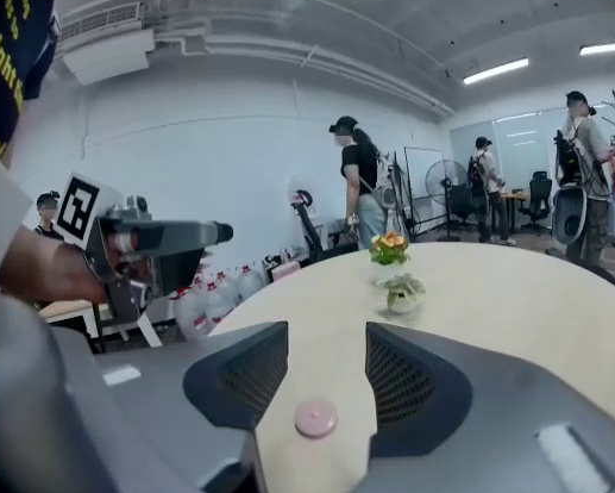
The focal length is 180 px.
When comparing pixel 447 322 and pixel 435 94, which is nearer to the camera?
pixel 447 322

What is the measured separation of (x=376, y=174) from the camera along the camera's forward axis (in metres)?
1.179

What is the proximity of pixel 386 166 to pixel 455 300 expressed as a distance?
3.732 feet

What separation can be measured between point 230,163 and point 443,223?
13.916 feet

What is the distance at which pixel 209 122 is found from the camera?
1.633 meters

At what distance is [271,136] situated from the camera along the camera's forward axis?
190.2 centimetres

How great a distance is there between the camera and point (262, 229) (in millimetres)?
1947

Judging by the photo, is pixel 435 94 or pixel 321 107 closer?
pixel 321 107

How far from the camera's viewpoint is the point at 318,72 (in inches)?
78.98

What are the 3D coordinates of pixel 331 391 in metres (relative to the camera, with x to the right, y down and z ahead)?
(0.027, 0.197, 0.208)

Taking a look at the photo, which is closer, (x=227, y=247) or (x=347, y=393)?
(x=347, y=393)

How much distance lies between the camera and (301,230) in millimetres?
2103

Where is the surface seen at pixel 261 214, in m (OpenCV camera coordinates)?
(-0.510, -0.341, 1.933)

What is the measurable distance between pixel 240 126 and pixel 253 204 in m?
0.920

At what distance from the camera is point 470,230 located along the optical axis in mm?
2733

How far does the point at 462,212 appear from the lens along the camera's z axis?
9.483 feet

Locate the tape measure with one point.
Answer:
(314, 417)

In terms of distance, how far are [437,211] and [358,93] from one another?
9.160 feet
